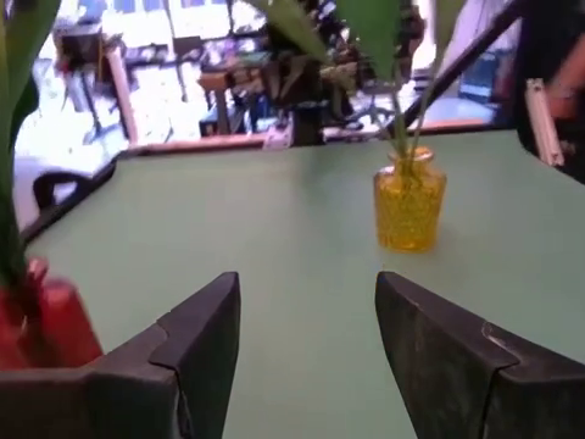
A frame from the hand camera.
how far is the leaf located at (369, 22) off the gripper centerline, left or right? Right 6.8 centimetres
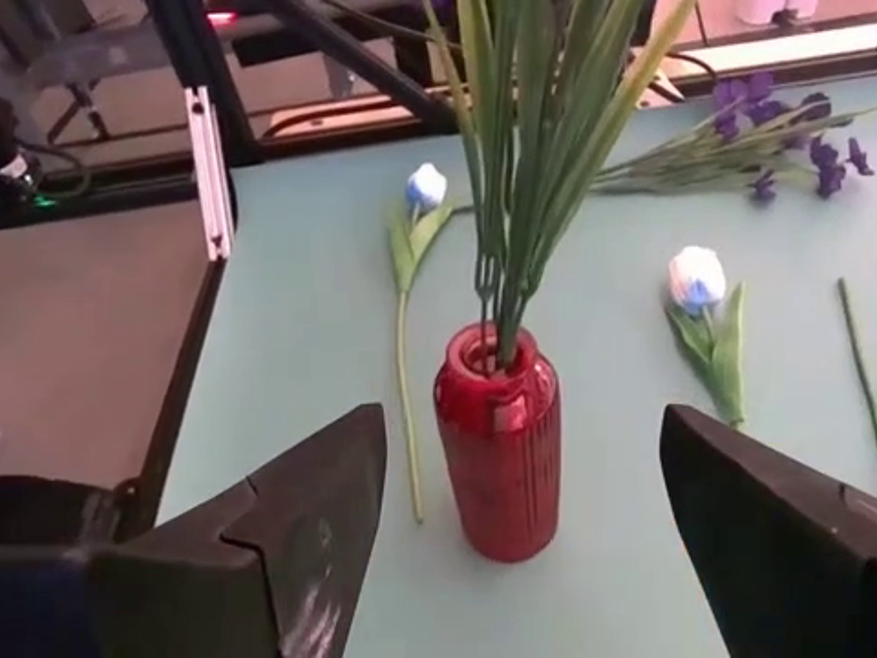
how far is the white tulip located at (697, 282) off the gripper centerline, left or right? Right 14.0 centimetres
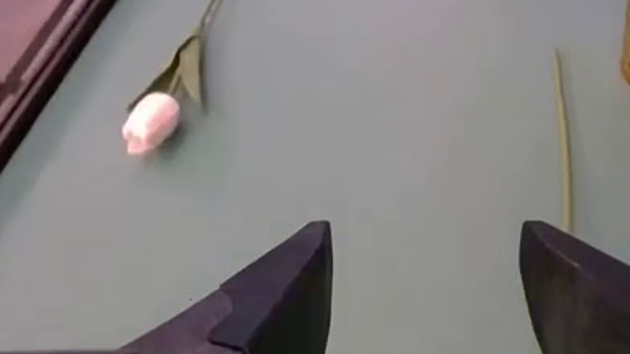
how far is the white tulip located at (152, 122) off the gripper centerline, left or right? Left 16.4 centimetres
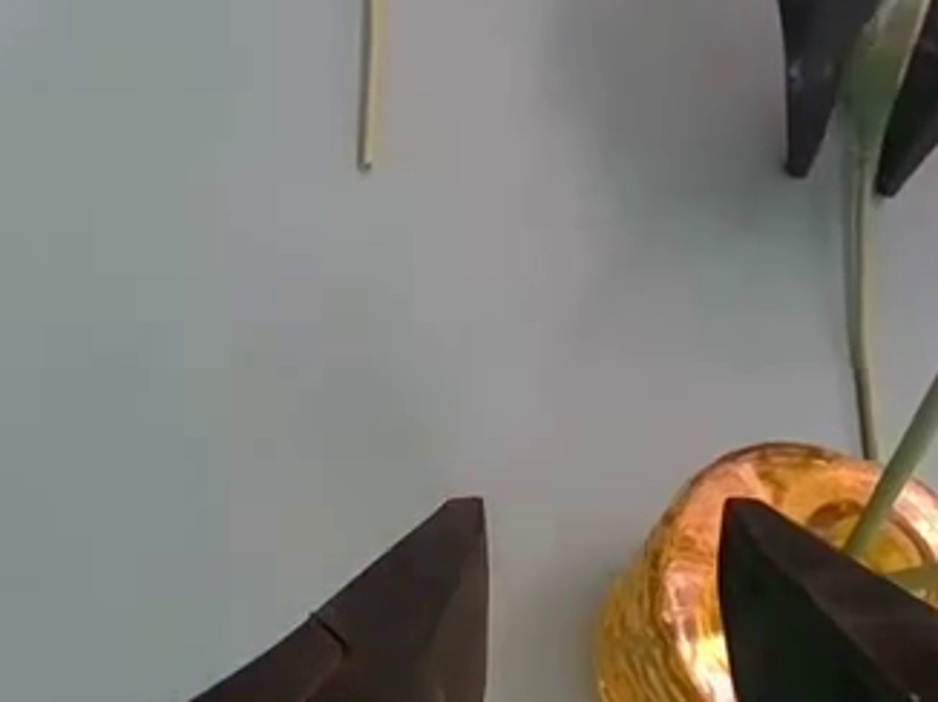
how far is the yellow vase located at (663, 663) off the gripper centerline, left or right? Right 1.8 centimetres
